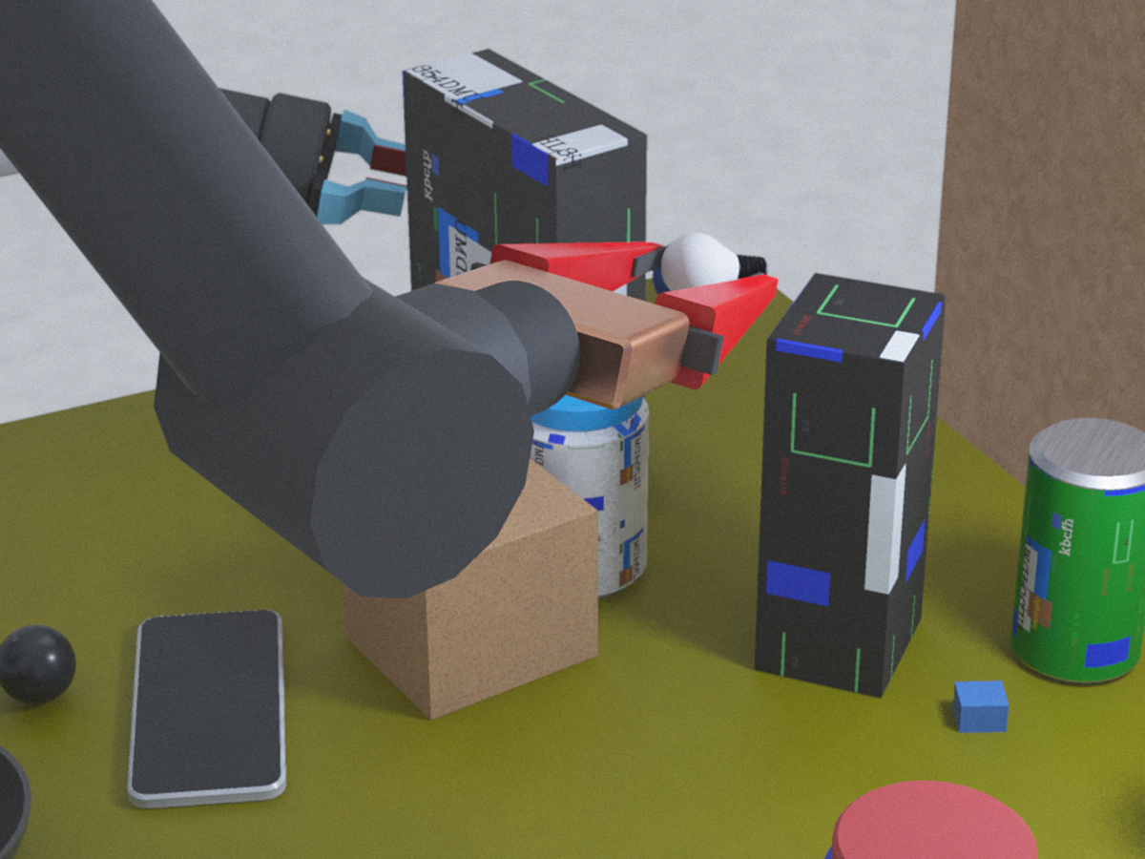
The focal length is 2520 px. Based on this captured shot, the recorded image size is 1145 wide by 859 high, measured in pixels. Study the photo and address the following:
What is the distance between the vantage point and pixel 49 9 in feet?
2.392

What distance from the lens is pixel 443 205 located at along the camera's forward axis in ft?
4.785

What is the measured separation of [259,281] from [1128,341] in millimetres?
971

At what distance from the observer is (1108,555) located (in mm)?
1231

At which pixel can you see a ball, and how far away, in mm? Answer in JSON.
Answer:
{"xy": [36, 664], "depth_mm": 1240}

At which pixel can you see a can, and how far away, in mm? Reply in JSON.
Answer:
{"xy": [1082, 553], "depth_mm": 1231}

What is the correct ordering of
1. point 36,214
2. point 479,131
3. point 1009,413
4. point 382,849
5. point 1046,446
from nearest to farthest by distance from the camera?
point 382,849 → point 1046,446 → point 479,131 → point 1009,413 → point 36,214

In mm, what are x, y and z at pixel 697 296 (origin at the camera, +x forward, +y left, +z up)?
(951, -47, 50)

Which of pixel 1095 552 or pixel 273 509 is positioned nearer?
pixel 273 509

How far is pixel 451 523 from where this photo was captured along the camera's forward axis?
2.531 feet

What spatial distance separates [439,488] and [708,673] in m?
0.544

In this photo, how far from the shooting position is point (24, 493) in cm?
144.0

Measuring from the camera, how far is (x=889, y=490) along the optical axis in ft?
3.951

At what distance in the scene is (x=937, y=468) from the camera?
146.1 cm

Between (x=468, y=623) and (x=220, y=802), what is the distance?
0.485ft

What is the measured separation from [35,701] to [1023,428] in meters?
0.772

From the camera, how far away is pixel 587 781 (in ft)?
3.961

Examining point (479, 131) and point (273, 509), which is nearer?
point (273, 509)

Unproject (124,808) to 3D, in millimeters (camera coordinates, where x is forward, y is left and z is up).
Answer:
(1191, 211, -179)
